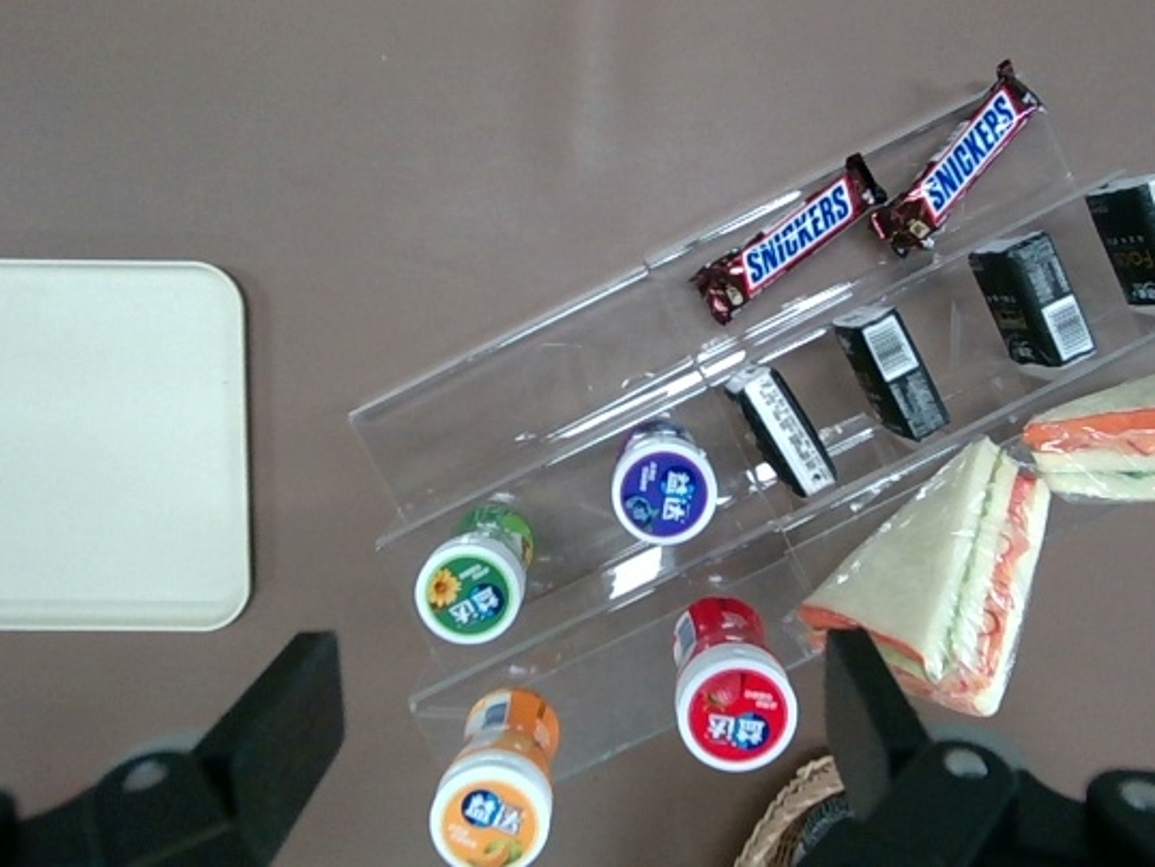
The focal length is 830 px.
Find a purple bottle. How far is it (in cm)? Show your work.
Position in the image: (662, 486)
Edges: (612, 481), (715, 481)
Size in the image = 715 - 612 = 103 px
Real size: about 5.4 cm
Depth = focal length * real size / size in the image = 830 * 5.4 / 103 = 43.5 cm
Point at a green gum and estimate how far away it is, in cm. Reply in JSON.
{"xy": [473, 584], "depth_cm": 43.4}
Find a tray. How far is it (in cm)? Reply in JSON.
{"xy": [89, 449], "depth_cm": 59.2}
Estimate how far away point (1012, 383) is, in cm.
56.6
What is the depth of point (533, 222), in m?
0.59
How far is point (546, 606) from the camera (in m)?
0.60
